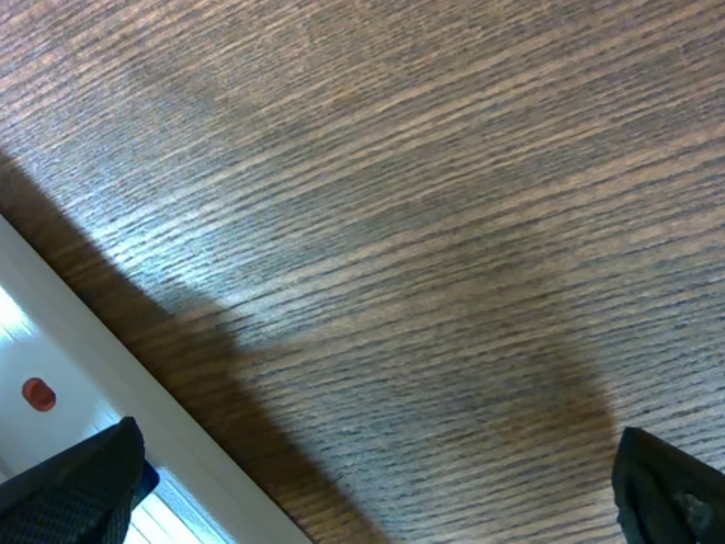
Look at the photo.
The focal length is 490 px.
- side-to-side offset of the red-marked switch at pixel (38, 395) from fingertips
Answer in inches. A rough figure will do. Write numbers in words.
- Three inches left
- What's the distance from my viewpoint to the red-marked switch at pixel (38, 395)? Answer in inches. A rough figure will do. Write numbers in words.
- Four inches
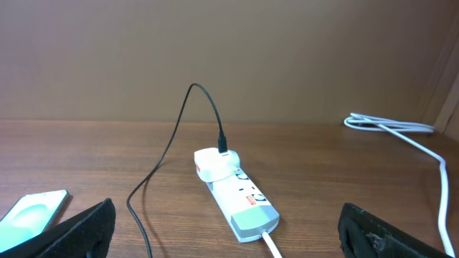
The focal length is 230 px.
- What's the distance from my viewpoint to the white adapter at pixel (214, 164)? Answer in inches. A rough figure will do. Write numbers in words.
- Fourteen inches
